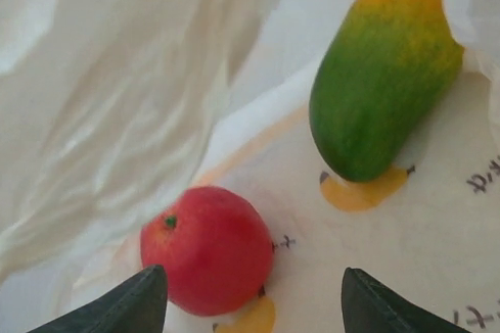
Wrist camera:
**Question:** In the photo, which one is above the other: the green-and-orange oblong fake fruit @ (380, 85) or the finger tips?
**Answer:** The green-and-orange oblong fake fruit @ (380, 85).

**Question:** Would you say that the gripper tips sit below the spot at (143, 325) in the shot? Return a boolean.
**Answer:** False.

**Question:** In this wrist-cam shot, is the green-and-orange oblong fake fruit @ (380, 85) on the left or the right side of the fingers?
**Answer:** Right.

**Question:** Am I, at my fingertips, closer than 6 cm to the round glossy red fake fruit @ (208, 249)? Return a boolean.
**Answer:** False

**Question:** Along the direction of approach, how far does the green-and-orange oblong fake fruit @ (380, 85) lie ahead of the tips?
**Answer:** About 10.1 cm.

